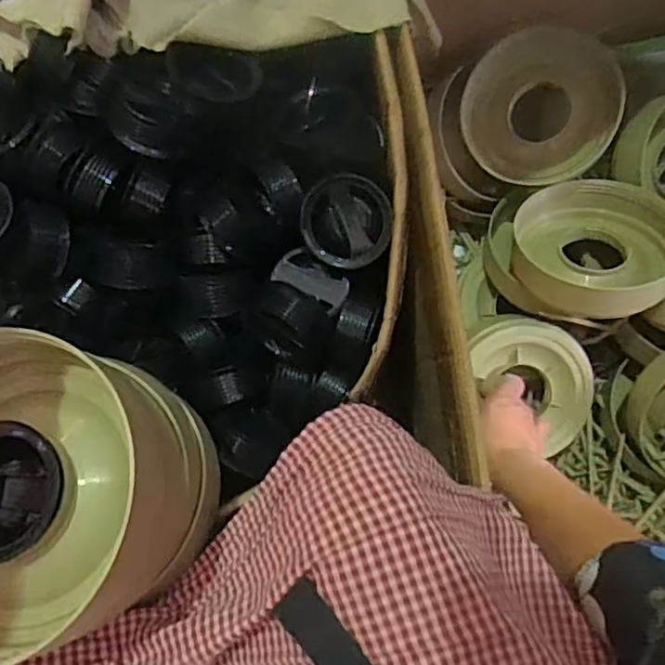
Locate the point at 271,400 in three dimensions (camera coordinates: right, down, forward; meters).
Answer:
(-0.049, 0.054, 0.489)

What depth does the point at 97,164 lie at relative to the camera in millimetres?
464

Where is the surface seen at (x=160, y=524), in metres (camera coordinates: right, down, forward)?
(-0.101, 0.113, 0.361)

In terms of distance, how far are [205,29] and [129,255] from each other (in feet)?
0.58

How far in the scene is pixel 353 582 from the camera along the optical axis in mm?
304

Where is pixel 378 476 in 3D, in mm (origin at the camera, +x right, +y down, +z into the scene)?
(25, 77, 327)

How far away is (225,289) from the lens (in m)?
0.48

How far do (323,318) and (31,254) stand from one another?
0.762 feet

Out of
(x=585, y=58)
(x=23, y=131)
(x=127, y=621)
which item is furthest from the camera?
(x=585, y=58)

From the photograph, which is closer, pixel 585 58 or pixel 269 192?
pixel 269 192

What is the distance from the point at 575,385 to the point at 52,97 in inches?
22.15

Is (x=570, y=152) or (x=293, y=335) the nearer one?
(x=293, y=335)

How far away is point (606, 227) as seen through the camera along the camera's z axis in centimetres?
64.9

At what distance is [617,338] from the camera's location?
70.8 cm

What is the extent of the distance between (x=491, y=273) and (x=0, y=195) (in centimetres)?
49.8

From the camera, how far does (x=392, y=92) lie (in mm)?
454

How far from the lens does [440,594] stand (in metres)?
0.30

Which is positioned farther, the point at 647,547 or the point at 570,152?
the point at 570,152

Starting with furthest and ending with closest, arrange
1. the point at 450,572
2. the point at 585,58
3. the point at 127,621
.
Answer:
the point at 585,58, the point at 127,621, the point at 450,572

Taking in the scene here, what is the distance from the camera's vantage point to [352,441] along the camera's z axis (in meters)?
0.35

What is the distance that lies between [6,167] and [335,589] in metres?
0.39

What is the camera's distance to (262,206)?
1.558 ft

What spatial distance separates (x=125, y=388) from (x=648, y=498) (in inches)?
23.33
